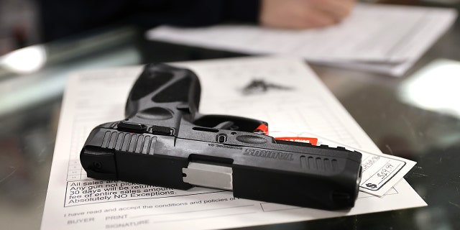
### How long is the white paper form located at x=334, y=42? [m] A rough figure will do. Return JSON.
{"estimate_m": 0.28}

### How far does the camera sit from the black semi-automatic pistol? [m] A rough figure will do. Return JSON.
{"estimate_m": 0.42}

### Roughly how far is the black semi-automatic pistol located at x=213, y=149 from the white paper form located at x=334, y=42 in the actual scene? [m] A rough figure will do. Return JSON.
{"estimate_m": 0.26}

